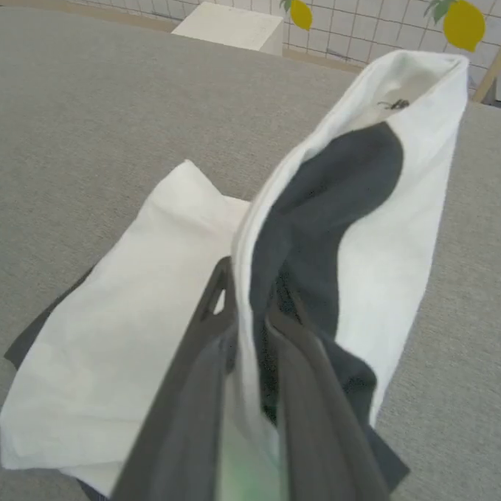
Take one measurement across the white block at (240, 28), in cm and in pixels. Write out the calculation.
Actual size ≈ 24.3 cm
Edges: (186, 17), (283, 37)
Size in pixels = √((283 − 186)² + (37 − 17)²) = 99 px
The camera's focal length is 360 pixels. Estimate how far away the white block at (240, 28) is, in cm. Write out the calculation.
Distance from the camera = focal length × actual size / size in pixels = 360 × 24.3 / 99 = 88.4 cm
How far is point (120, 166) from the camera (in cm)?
30.6
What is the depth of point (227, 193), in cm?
28.5
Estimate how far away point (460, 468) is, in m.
0.185
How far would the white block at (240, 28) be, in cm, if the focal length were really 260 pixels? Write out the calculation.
Distance from the camera = focal length × actual size / size in pixels = 260 × 24.3 / 99 = 63.8 cm
